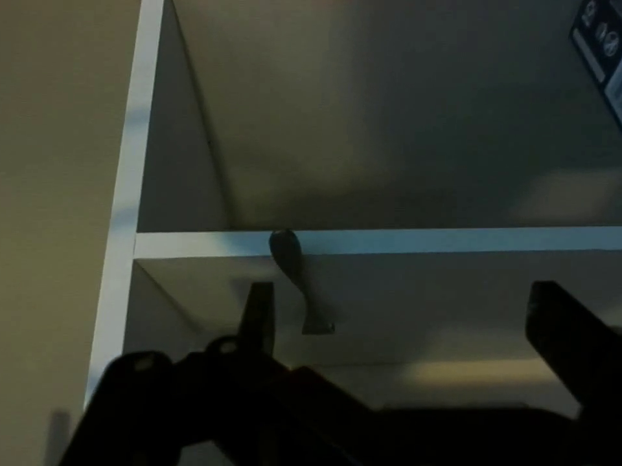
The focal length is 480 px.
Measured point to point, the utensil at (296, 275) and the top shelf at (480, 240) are 0.092 m apart.
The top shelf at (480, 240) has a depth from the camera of 0.231 m.
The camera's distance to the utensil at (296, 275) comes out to 0.239 m.
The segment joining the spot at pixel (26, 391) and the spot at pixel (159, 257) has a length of 0.461 m.
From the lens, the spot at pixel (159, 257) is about 0.221 m away.
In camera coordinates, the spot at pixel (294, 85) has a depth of 0.387 m.
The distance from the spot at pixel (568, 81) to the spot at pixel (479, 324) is 0.217 m.
